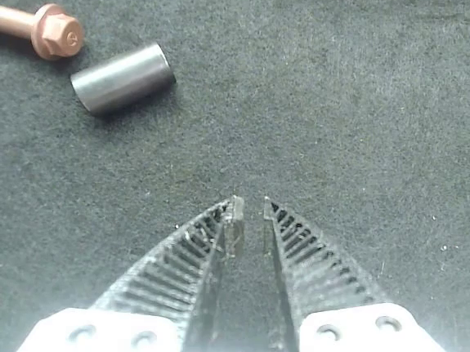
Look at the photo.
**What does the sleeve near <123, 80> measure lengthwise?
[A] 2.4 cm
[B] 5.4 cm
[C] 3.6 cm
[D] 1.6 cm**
[C]

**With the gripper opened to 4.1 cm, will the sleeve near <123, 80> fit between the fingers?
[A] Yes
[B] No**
[A]

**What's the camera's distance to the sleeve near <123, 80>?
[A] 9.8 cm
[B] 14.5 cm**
[B]

